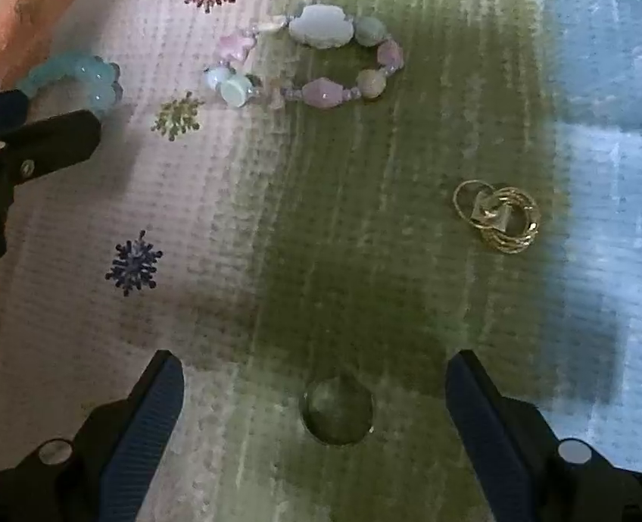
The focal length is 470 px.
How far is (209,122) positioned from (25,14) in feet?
0.56

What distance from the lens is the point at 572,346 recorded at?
11.6 centimetres

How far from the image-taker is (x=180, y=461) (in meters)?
0.13

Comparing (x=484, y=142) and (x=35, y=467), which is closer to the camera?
(x=35, y=467)

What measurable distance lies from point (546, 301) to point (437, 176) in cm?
4.9

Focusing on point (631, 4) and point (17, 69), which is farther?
point (17, 69)

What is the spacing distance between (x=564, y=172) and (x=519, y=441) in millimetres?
85

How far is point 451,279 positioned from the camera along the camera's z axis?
5.05 inches

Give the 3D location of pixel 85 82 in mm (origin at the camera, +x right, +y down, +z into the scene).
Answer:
(-104, -78, 176)

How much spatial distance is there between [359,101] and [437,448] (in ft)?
0.36

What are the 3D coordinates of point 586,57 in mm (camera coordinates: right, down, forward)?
(92, -69, 131)

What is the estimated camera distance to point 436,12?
14.6 centimetres

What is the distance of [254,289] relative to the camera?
5.51 inches

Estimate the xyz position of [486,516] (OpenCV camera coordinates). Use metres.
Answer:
(0.046, 0.072, 0.111)

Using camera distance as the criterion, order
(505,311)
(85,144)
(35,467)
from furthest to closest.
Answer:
(85,144), (505,311), (35,467)

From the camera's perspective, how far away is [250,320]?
13.8cm

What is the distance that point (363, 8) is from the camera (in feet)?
0.50

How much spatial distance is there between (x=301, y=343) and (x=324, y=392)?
16mm

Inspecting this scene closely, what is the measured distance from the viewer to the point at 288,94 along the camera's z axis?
152 mm

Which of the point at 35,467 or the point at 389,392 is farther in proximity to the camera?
the point at 389,392

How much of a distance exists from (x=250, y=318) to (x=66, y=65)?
0.15 m

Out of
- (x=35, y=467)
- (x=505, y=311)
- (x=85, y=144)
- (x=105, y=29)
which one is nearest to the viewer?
(x=35, y=467)

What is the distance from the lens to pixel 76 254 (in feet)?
0.52
